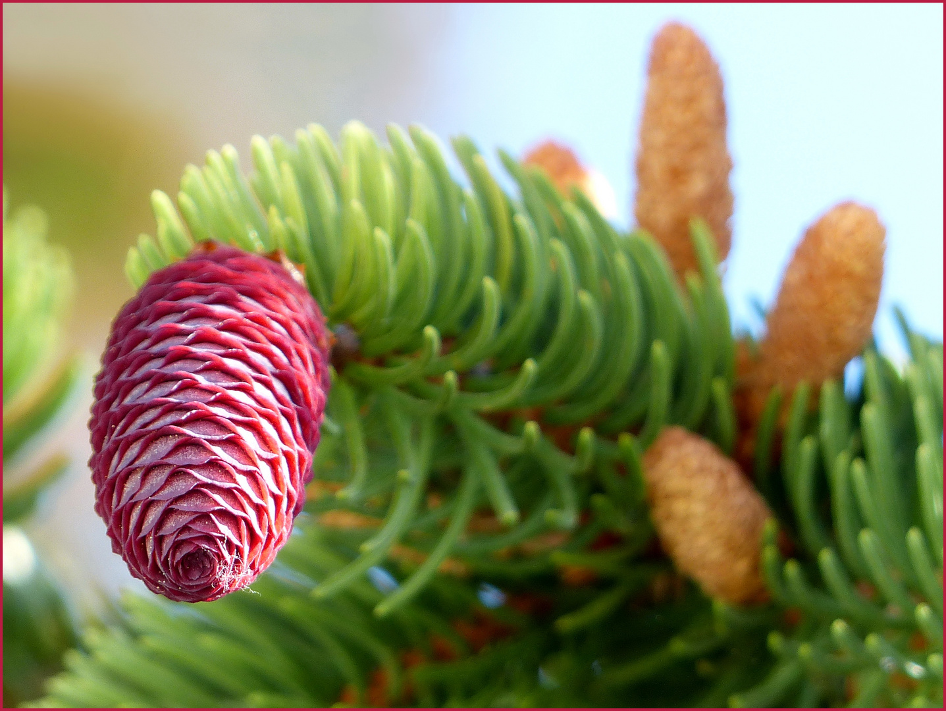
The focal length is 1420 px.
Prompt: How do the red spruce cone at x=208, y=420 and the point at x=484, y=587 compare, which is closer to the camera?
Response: The red spruce cone at x=208, y=420

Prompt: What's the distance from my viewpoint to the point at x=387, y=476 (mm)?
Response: 156 millimetres

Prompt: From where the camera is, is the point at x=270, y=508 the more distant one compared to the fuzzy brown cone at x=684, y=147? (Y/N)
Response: N

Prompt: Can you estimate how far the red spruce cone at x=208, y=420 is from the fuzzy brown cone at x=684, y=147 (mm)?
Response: 81 millimetres

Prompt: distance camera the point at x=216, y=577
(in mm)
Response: 114 millimetres

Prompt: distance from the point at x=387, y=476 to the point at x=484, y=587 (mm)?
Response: 28 millimetres

